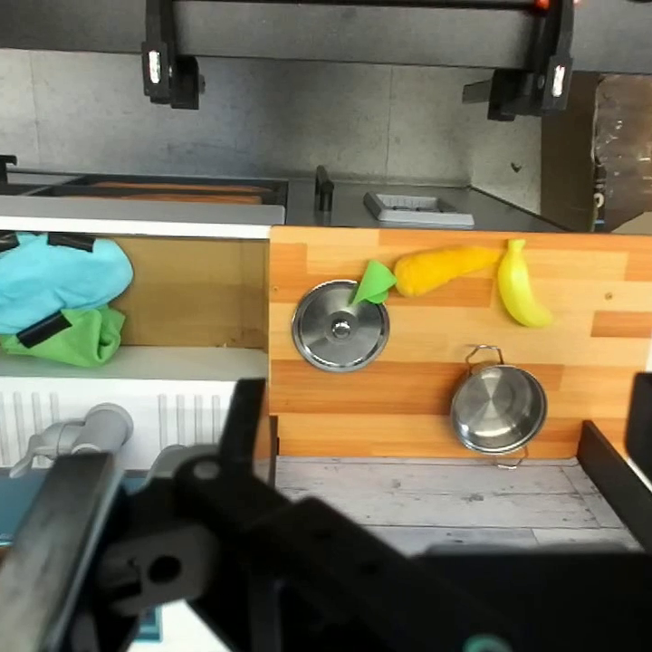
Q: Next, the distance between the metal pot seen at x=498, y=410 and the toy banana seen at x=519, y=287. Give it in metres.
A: roughly 0.14 m
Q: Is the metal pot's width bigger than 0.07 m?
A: yes
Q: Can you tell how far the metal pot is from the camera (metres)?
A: roughly 0.70 m
